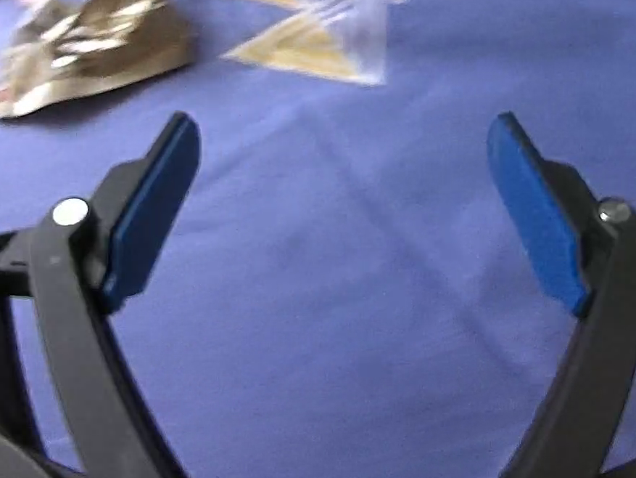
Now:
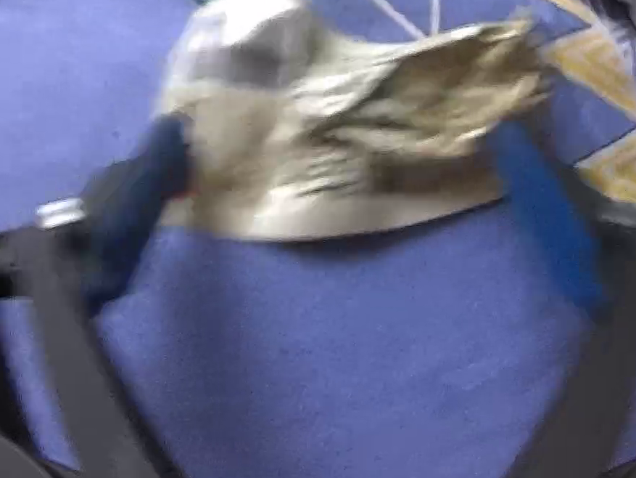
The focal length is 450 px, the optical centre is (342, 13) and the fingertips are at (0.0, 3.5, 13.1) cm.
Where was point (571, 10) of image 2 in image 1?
out of view
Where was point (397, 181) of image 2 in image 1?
[93, 69]
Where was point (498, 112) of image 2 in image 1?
[138, 17]
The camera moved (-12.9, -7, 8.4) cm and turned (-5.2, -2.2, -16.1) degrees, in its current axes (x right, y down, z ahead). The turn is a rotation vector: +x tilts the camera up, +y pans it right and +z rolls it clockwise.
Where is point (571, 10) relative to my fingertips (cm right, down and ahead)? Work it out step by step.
Match in image 1: out of view, so can't triangulate
Estimated depth ~ 16.6 cm
Right of the camera ~ 9.3 cm
Down from the camera ~ -0.1 cm
From the fingertips = (right, down, depth) - fingertips = (9.3, -0.1, 16.6) - (0.0, 3.5, 13.1) = (9.3, -3.6, 3.5) cm
If I closed now, would that point be between the fingertips? no
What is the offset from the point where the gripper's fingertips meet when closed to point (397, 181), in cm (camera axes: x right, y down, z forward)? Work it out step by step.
Match in image 1: (93, 69)
Lens distortion: too large to triangulate
Estimated depth ~ 11.6 cm
Right of the camera ~ 1.5 cm
Down from the camera ~ 4.6 cm
From the fingertips = (right, down, depth) - fingertips = (1.5, 4.6, 11.6) - (0.0, 3.5, 13.1) = (1.5, 1.1, -1.5) cm
If I closed now, would that point be between the fingertips? yes
